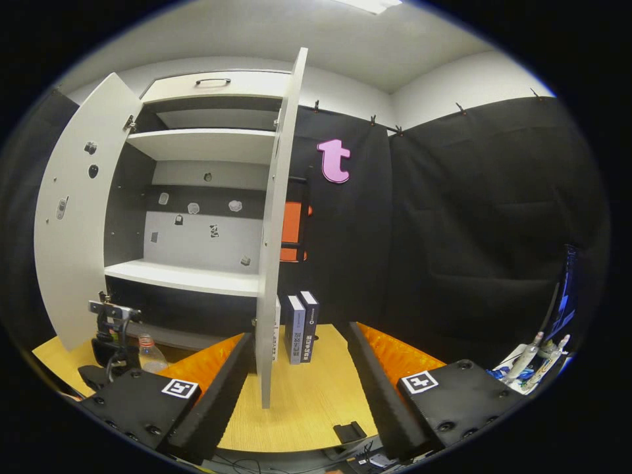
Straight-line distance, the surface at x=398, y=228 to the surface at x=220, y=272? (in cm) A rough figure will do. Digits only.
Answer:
92
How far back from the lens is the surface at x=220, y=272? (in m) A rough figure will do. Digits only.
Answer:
0.65
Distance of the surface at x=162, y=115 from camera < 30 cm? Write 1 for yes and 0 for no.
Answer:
0
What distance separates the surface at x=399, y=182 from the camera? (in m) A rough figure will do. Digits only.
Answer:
1.11
